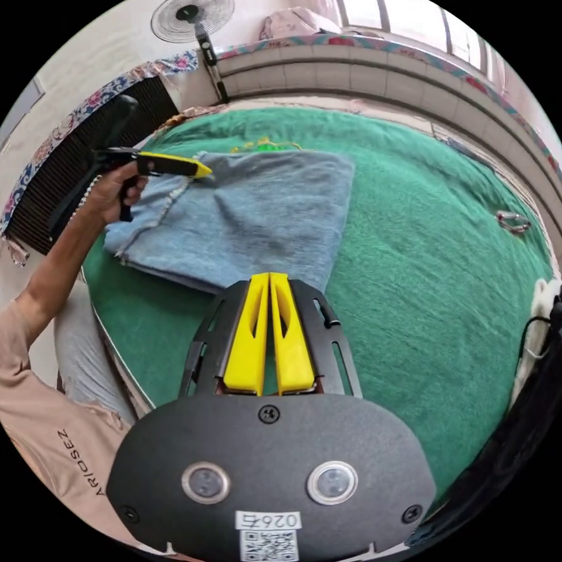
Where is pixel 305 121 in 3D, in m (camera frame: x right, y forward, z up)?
(0.072, 0.372, 0.443)

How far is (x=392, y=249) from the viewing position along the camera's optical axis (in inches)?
8.25

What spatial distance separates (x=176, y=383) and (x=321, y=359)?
0.748 feet

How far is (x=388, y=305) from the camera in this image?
0.186 m

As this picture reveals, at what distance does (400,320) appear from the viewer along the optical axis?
17.7 centimetres

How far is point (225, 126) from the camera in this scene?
46.2 cm

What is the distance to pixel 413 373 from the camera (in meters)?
0.153

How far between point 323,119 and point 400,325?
0.528 m

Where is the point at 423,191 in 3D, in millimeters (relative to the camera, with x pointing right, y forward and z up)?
(259, 237, 159)

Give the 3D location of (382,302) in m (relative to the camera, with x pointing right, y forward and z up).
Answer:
(0.118, 0.188, -0.025)

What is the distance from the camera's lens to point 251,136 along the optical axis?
0.399m

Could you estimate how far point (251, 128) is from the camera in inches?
16.29

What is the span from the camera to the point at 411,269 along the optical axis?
0.195m

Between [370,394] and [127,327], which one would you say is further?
[127,327]

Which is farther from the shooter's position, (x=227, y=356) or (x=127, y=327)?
(x=127, y=327)

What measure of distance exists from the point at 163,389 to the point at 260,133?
2.009 ft

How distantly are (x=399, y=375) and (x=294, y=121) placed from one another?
608 millimetres

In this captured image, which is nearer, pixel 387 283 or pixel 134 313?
pixel 387 283

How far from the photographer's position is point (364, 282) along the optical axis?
201mm

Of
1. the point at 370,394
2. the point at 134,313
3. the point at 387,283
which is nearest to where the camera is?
the point at 370,394

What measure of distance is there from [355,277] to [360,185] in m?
0.170

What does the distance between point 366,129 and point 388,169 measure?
178mm

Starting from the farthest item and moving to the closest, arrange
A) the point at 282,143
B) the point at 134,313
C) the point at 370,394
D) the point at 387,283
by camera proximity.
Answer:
the point at 282,143
the point at 134,313
the point at 387,283
the point at 370,394
